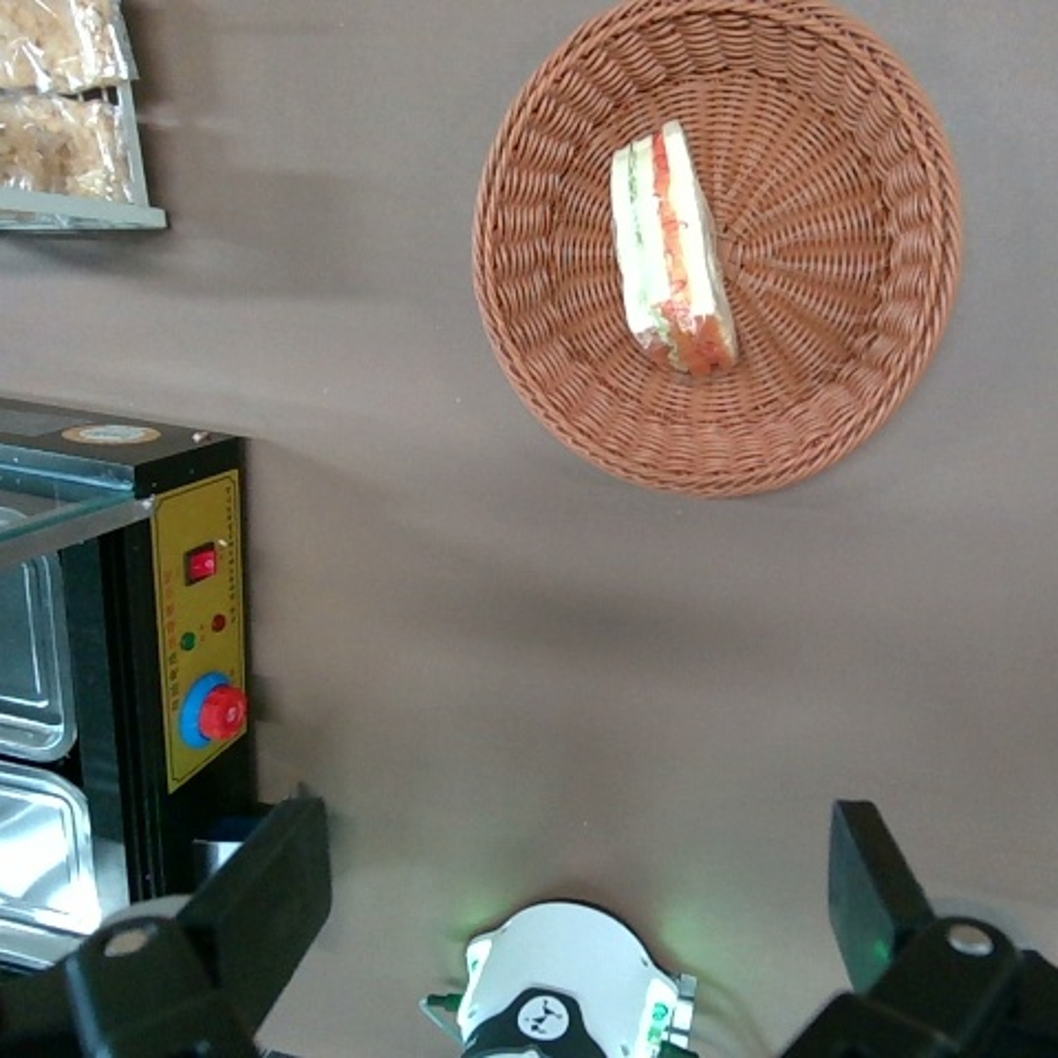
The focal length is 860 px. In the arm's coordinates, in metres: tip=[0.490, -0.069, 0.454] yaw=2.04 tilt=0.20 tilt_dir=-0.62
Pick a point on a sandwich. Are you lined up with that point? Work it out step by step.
Sandwich: pixel (671, 250)
Where the gripper would land: (742, 456)
Error right in the picture: about -0.035 m
Error up in the picture: about 0.125 m
Picture right, in the arm's axes = (cos(yaw), sin(yaw)) = (cos(2.04), sin(2.04)) = (-0.452, 0.892)
Picture up, in the arm's axes = (-sin(yaw), cos(yaw)) = (-0.892, -0.452)
Move = error right * picture right + error up * picture up = -0.035 * (-0.452, 0.892) + 0.125 * (-0.892, -0.452) = (-0.096, -0.088) m
New position = tip + move = (0.490, -0.069) + (-0.096, -0.088) = (0.394, -0.157) m
Distance to move = sqrt((-0.096)^2 + (-0.088)^2) = 0.130 m
Lined up (within 0.02 m)? 0.130 >= 0.02, so no
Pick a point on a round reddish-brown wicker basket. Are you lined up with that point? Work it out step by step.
Round reddish-brown wicker basket: pixel (821, 397)
Where the gripper would land: (742, 456)
Error right in the picture: about 0.049 m
Error up in the picture: about 0.038 m
Picture right, in the arm's axes = (cos(yaw), sin(yaw)) = (cos(2.04), sin(2.04)) = (-0.452, 0.892)
Picture up, in the arm's axes = (-sin(yaw), cos(yaw)) = (-0.892, -0.452)
Move = error right * picture right + error up * picture up = 0.049 * (-0.452, 0.892) + 0.038 * (-0.892, -0.452) = (-0.056, 0.027) m
New position = tip + move = (0.490, -0.069) + (-0.056, 0.027) = (0.434, -0.042) m
Distance to move = sqrt((-0.056)^2 + 0.027^2) = 0.062 m
Lined up (within 0.02 m)? 0.062 >= 0.02, so no
